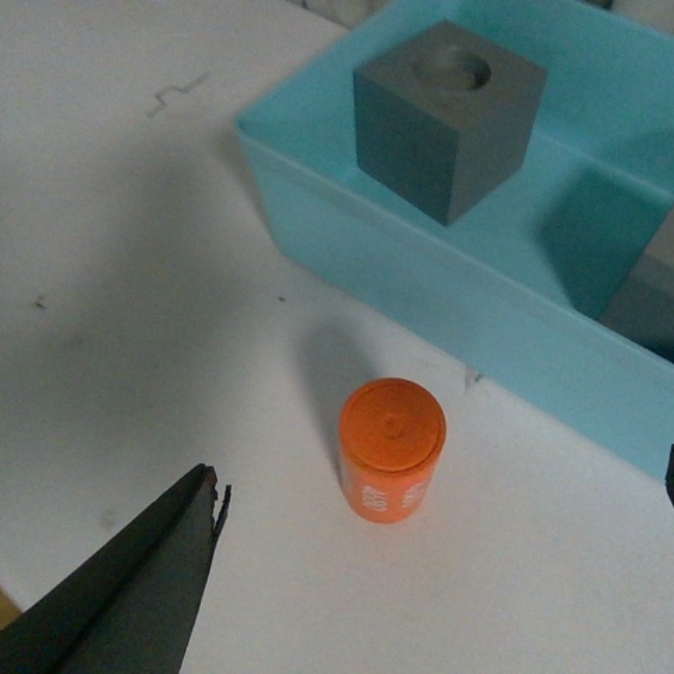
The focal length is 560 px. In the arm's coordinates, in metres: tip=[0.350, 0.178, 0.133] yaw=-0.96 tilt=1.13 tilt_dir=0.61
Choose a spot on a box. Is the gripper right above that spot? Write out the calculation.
Box: at (507, 288)
Where the gripper would land: (380, 634)
Gap right in the picture: about 0.053 m
Gap up in the picture: about 0.129 m
Picture right, in the arm's axes = (cos(yaw), sin(yaw)) = (cos(-0.96), sin(-0.96)) = (0.574, -0.819)
Picture up, in the arm's axes = (-sin(yaw), cos(yaw)) = (0.819, 0.574)
Move = gap right * picture right + gap up * picture up = 0.053 * (0.574, -0.819) + 0.129 * (0.819, 0.574) = (0.136, 0.031) m
Goal = tip + move = (0.350, 0.178) + (0.136, 0.031) = (0.486, 0.209) m
Length of the move = sqrt(0.136^2 + 0.031^2) = 0.139 m
Lined up (within 0.02 m)? 0.139 >= 0.02, so no
